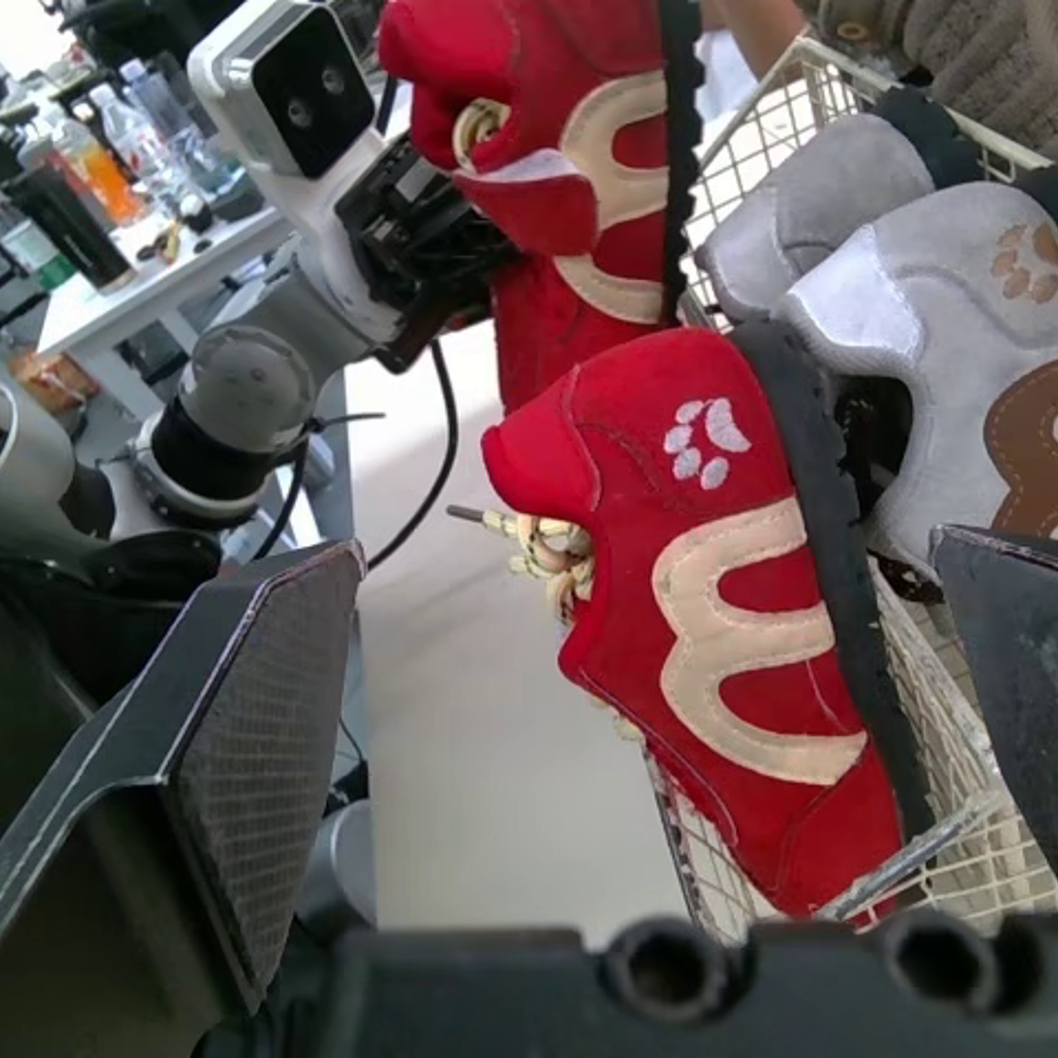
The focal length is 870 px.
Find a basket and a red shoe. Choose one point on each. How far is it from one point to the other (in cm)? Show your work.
Basket: at (979, 869), depth ≈ 20.7 cm
Red shoe: at (686, 446), depth ≈ 17.7 cm
Gap in the image plane ≈ 12.5 cm
Depth gap = 20.7 − 17.7 = 3.0 cm
Straight-line distance = √(gap in the image plane² + depth gap²) = √(12.5² + 3.0²) = 12.9 cm
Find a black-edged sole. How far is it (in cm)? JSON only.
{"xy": [790, 380], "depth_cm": 17.6}
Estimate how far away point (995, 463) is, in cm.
18.0
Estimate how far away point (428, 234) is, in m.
0.285
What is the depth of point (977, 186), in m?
0.178
